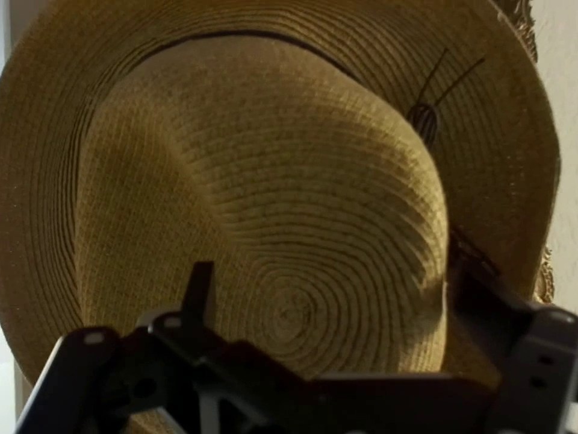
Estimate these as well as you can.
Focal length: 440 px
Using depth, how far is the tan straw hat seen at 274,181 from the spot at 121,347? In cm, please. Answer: ~7.2 centimetres.
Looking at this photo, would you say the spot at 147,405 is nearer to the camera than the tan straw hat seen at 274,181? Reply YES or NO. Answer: YES.
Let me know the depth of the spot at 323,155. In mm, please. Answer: ~148 millimetres.
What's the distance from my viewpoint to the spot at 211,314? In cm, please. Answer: ~13.5 centimetres.
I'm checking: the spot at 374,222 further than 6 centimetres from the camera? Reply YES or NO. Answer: YES.
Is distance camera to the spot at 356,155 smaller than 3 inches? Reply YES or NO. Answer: NO.
